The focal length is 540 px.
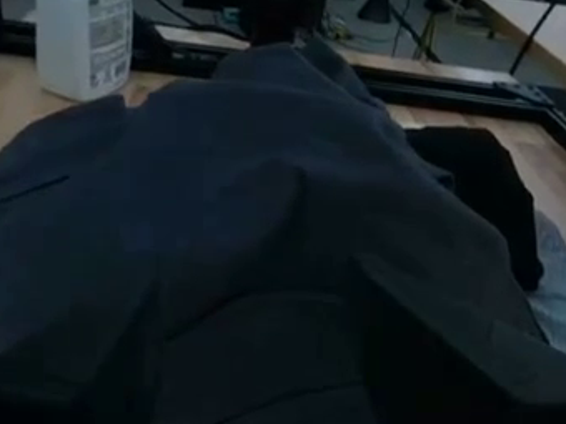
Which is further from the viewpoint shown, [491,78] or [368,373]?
[491,78]

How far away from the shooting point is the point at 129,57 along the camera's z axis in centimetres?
60.3

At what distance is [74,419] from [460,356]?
0.046 m

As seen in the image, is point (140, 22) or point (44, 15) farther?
point (140, 22)

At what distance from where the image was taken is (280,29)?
2.115 feet

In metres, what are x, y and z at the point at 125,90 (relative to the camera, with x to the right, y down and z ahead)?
(-0.184, -0.141, 0.609)

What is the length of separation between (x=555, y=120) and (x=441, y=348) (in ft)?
2.441

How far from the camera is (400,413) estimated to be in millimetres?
88

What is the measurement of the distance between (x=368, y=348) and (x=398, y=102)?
0.655 m

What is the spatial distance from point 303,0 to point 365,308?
583 mm

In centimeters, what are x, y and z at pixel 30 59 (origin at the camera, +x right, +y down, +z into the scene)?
(-31.6, -19.2, 63.5)

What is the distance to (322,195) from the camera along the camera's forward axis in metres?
0.178

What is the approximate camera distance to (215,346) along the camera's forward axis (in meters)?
0.174

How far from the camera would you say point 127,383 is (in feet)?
0.243

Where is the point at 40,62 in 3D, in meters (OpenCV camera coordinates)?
(-0.259, -0.160, 0.545)

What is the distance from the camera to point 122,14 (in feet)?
1.821

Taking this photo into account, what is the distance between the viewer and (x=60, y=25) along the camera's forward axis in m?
0.515

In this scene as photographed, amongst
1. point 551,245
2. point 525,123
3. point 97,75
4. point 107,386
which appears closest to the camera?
point 107,386

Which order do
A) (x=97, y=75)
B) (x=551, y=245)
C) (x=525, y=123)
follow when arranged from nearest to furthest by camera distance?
(x=551, y=245), (x=97, y=75), (x=525, y=123)

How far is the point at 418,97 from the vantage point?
72.5 cm

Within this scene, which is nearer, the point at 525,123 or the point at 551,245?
the point at 551,245

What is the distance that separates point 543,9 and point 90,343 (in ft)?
4.387

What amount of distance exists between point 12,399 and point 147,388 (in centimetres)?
4.9
